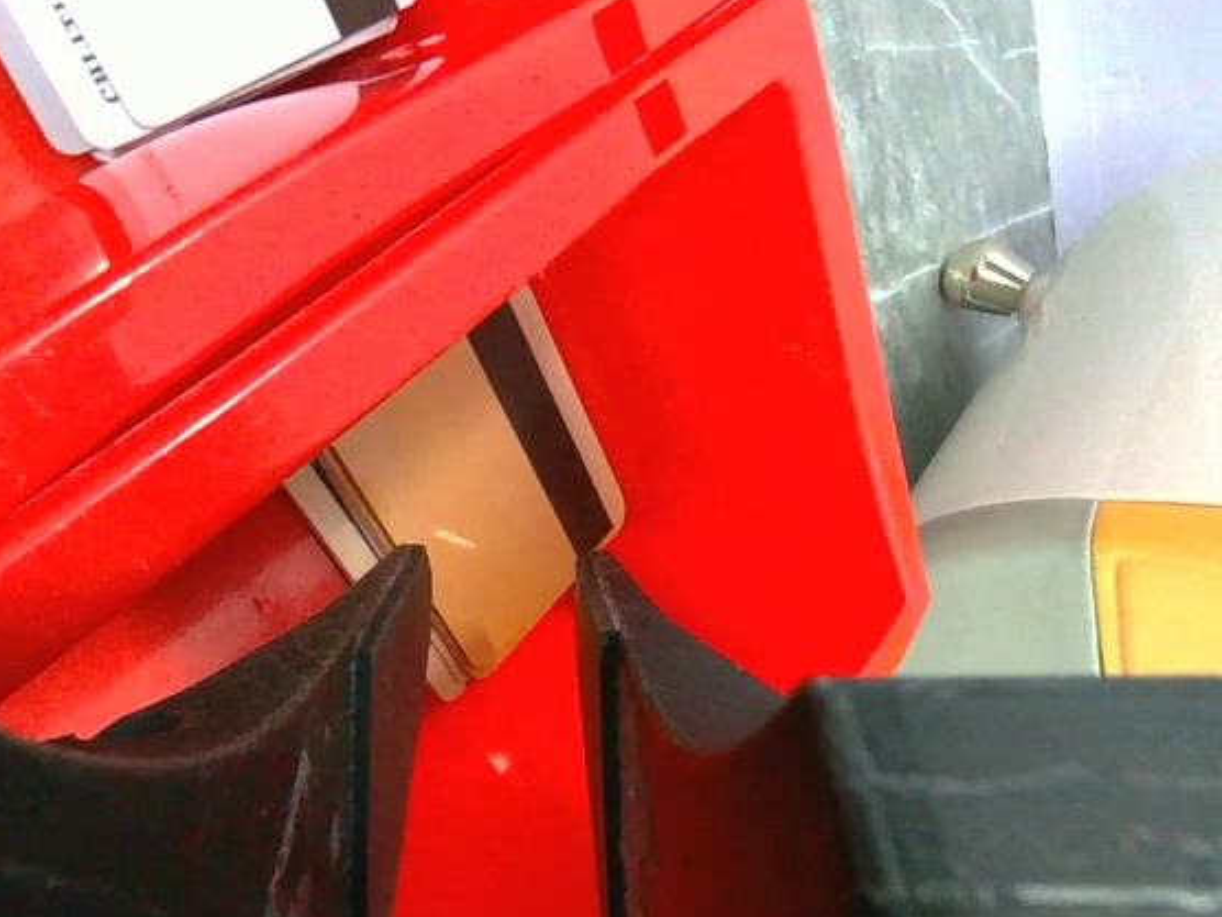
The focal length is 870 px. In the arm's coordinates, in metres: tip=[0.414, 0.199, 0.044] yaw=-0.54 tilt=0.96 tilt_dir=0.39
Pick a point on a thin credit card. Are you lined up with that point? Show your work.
Thin credit card: pixel (478, 465)
Where the gripper would land if it went straight down: (418, 524)
Offset right in the picture: about 0.015 m
Offset up in the picture: about 0.010 m
Picture right, in the arm's axes = (cos(yaw), sin(yaw)) = (cos(-0.54), sin(-0.54)) = (0.858, -0.514)
Picture up, in the arm's axes = (-sin(yaw), cos(yaw)) = (0.514, 0.858)
Move = offset right * picture right + offset up * picture up = 0.015 * (0.858, -0.514) + 0.010 * (0.514, 0.858) = (0.018, 0.001) m
New position = tip + move = (0.414, 0.199) + (0.018, 0.001) = (0.432, 0.200) m
Distance to move = sqrt(0.018^2 + 0.001^2) = 0.018 m
Lined up (within 0.02 m)? 0.018 < 0.02, so yes
